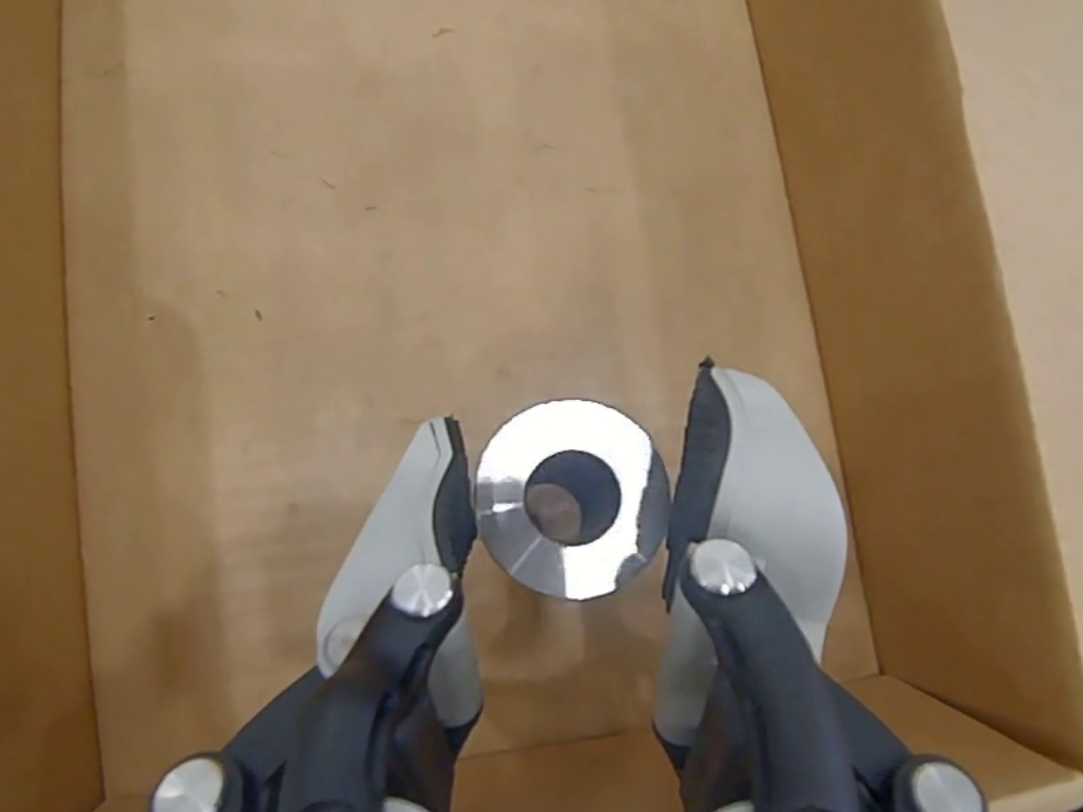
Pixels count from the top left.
would the central bore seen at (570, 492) travel farther from the camera or closer to it on its way to the cardboard box seen at (266, 119)? farther
Given that the cardboard box seen at (266, 119) won't move, must the central bore go left or right to reach it? left
Is the central bore too wide to go between the gripper's fingers at their full opening of 3 centimeters? nope
Toward the central bore, does the cardboard box seen at (266, 119) need to move up or down in the image? down
